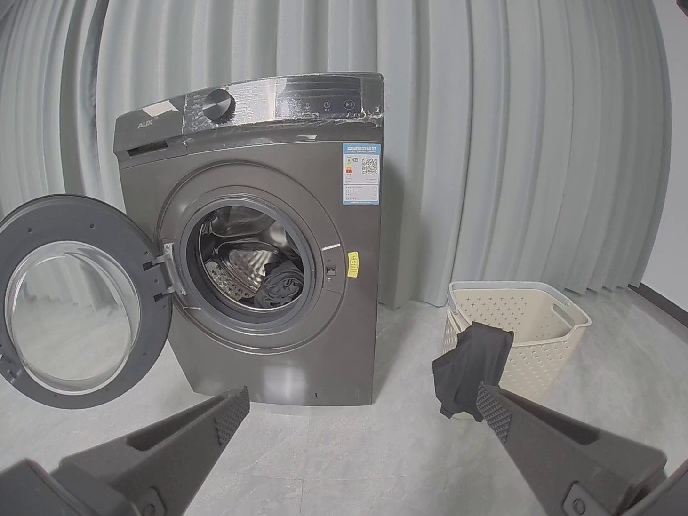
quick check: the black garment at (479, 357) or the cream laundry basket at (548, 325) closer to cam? Looking at the black garment at (479, 357) and the cream laundry basket at (548, 325), the camera sits closer to the black garment.
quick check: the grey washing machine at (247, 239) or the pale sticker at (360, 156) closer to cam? Looking at the grey washing machine at (247, 239) and the pale sticker at (360, 156), the camera sits closer to the pale sticker.
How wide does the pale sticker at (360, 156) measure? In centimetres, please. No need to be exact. A grasp on the pale sticker at (360, 156) requires a jaw opening of about 7 cm.
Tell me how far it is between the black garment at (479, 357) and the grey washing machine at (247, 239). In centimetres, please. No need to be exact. The direct distance between the black garment at (479, 357) and the grey washing machine at (247, 239) works out to 76 cm.
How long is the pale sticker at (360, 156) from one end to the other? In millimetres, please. The estimate for the length of the pale sticker at (360, 156) is 111 mm.
